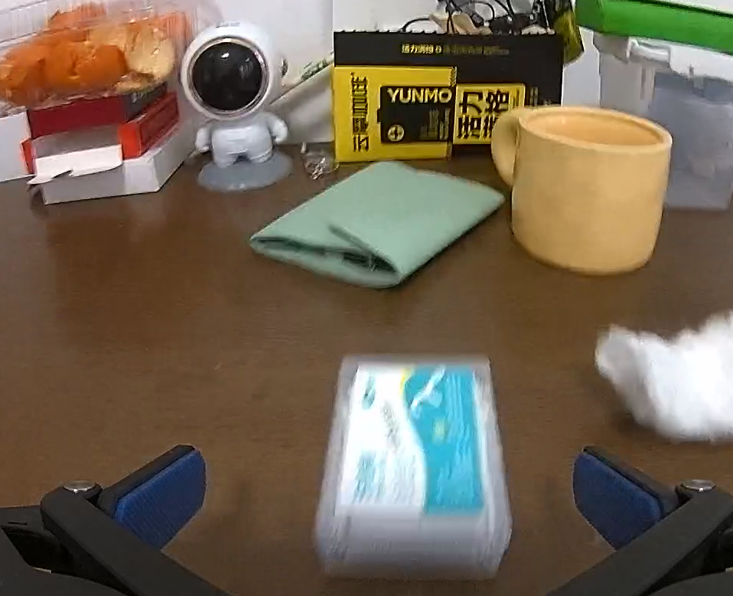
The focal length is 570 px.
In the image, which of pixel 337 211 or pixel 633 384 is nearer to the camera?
pixel 633 384

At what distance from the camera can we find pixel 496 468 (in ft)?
0.55

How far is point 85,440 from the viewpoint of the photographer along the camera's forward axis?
21.4 cm

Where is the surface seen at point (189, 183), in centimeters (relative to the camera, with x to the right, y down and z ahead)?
(-14.7, -9.5, 45.0)

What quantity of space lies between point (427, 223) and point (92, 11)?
33.6 cm

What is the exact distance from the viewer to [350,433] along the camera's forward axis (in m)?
0.18

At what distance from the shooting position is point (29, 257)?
36.0 cm

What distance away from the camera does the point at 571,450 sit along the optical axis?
7.88 inches

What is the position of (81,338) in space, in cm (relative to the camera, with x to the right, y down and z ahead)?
(-15.1, 2.1, 27.6)

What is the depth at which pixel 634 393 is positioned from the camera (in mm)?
188

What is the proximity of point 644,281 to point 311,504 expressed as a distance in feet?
0.73

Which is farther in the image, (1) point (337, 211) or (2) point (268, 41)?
(2) point (268, 41)

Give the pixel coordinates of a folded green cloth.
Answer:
(375, 227)

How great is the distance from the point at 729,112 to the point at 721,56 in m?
0.04

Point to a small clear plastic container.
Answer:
(413,465)

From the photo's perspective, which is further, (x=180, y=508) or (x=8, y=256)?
(x=8, y=256)

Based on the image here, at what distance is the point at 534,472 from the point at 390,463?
2.34 inches

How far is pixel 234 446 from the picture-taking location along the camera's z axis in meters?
0.21

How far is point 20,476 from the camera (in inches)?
7.71

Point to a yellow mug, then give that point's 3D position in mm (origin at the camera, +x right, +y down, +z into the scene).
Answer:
[589,189], at (117, -58, 281)
